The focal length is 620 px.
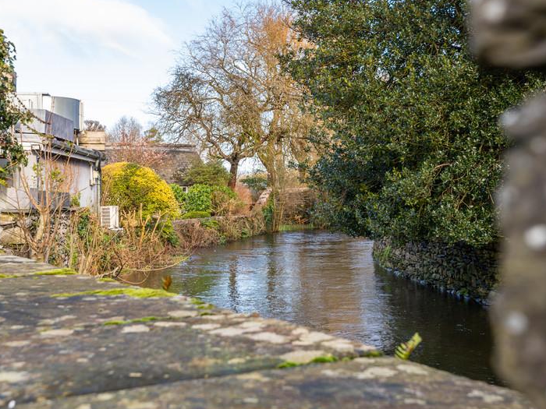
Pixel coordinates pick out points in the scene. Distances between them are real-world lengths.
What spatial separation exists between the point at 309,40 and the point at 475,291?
19.8 feet

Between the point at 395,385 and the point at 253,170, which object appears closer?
the point at 395,385

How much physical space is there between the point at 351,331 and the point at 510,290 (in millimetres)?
8039

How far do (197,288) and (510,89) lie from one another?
6670 mm

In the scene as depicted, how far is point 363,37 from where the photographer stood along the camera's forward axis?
35.1ft

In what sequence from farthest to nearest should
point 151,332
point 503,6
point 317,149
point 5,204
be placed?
point 317,149 > point 5,204 > point 151,332 > point 503,6

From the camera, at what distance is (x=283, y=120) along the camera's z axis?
25938 mm

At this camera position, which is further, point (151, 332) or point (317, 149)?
point (317, 149)

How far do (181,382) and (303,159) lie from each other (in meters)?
24.2

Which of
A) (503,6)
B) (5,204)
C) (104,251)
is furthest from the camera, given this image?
(104,251)

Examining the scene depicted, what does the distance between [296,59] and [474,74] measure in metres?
4.73

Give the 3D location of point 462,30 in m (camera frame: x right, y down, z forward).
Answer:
(2.90, -2.65, 9.38)

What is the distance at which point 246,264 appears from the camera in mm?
15489

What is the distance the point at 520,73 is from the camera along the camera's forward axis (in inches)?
330

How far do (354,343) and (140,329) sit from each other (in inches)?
30.4

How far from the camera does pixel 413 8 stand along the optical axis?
9.63 m

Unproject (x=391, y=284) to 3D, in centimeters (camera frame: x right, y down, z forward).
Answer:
(240, 162, 1247)

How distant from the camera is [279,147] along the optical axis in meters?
27.1

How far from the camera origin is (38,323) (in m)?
2.37

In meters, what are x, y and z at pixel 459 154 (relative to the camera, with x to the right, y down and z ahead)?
(2.62, -0.70, 8.65)

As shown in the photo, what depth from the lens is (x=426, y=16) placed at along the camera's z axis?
31.7ft

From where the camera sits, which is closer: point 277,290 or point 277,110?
point 277,290

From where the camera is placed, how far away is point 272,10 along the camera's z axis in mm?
26242
